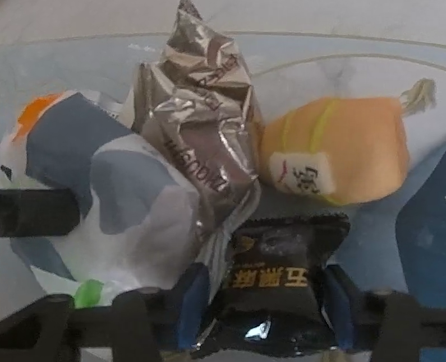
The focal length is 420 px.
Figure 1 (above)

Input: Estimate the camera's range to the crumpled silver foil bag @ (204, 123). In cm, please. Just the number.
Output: 13.8
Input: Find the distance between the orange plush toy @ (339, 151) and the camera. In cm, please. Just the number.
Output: 16.2
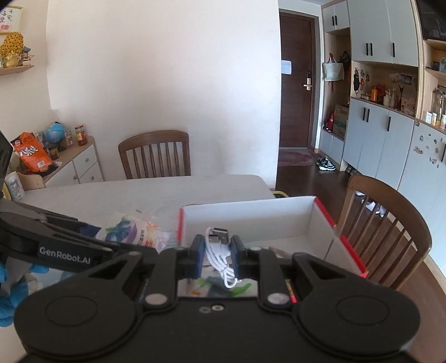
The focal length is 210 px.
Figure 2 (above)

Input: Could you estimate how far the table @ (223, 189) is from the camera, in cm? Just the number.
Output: 65.2
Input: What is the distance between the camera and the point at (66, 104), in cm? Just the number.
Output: 109.1
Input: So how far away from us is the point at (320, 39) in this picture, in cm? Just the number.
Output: 205.3
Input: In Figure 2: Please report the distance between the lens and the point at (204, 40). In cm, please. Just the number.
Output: 100.2
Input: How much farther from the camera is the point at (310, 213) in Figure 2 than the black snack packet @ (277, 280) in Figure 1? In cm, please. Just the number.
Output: 28.4
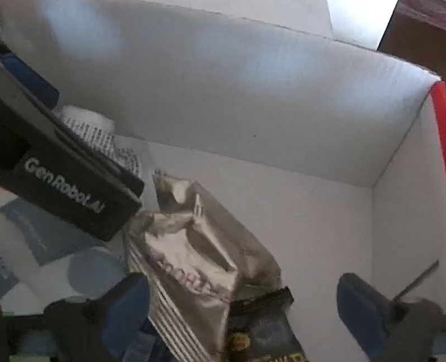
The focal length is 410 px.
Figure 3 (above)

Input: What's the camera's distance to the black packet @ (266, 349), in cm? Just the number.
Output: 18.1
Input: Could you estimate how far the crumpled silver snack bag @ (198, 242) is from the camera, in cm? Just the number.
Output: 18.0
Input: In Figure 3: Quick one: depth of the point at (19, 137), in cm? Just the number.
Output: 10.0
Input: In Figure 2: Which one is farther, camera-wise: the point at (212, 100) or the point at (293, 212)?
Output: point at (212, 100)
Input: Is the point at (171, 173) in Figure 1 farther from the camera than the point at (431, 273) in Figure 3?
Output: No.
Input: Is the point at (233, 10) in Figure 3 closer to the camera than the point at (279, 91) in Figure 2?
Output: Yes.
